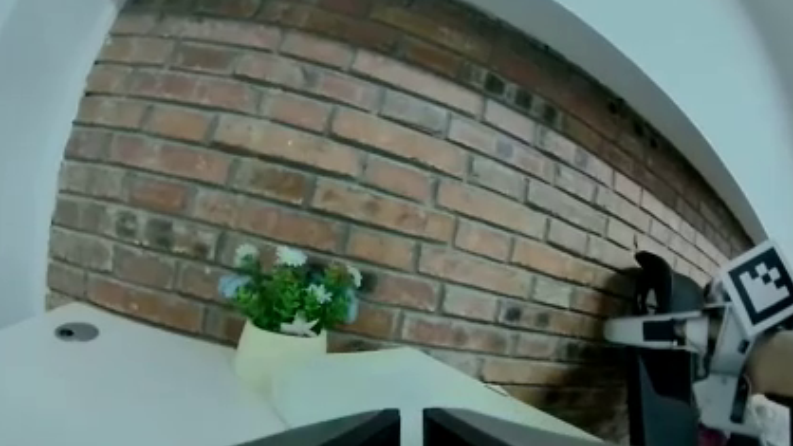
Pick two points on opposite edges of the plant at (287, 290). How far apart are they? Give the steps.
Physical span ≈ 18.9 cm
Edges: (221, 281), (357, 300)
Span in pixels = √((357 − 221)² + (300 − 281)²) = 137 px
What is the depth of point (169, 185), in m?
0.359
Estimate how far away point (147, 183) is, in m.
0.348
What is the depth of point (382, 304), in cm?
46.2
